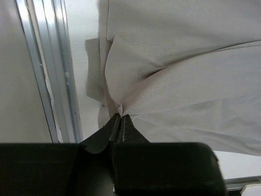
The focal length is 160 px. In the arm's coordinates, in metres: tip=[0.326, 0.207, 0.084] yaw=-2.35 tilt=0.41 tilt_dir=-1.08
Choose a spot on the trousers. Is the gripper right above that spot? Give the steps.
Trousers: pixel (183, 81)
Going straight down, the gripper lands at: (119, 101)
Gap right in the picture ≈ 0.082 m
Gap up in the picture ≈ 0.011 m
Picture right, in the arm's axes = (cos(yaw), sin(yaw)) = (cos(-2.35), sin(-2.35)) = (-0.703, -0.711)
Picture up, in the arm's axes = (-sin(yaw), cos(yaw)) = (0.711, -0.703)
Move = gap right × picture right + gap up × picture up = 0.082 × (-0.703, -0.711) + 0.011 × (0.711, -0.703) = (-0.050, -0.066) m
Goal = tip + move = (0.326, 0.207) + (-0.050, -0.066) = (0.276, 0.141) m
Length of the move = √((-0.050)² + (-0.066)²) = 0.083 m
Lined up (within 0.02 m)? 0.083 ≥ 0.02, so no
